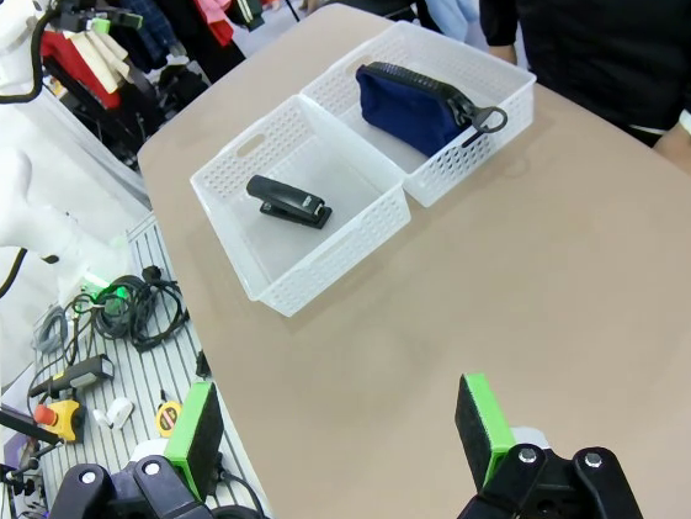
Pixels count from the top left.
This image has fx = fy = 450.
For this image, determine the depth of the spot at (235, 465). Answer in m. Round it. Leave out the unit. 0.60
Figure out whether the spot at (251, 226) or the spot at (157, 196) is nearer the camera. spot at (251, 226)
Please tell me the depth of the spot at (223, 81) as seen from the camera. Answer in m. Round it. Leave out the unit. 0.96
Looking at this photo, what's the depth of the spot at (500, 437)? Answer in m. Round it. Leave out the unit. 0.10
Looking at this photo, is the spot at (639, 396) or the spot at (274, 406) farther from where the picture was taken? spot at (274, 406)
Estimate the real-world distance between the spot at (274, 406) and the spot at (639, 396). Answer in m. Round it. Leave out the unit. 0.38
